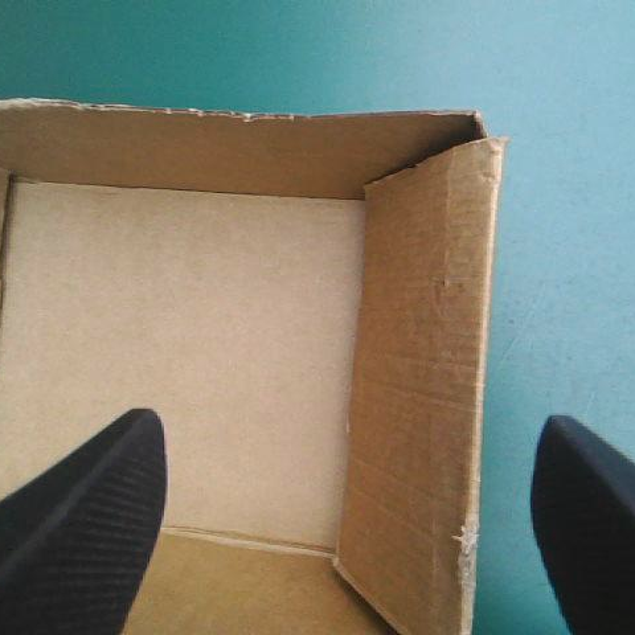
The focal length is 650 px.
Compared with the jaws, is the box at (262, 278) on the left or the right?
Left.
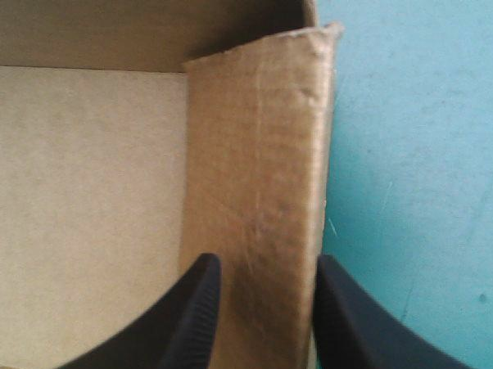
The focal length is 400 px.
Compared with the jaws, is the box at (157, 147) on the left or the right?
Left.
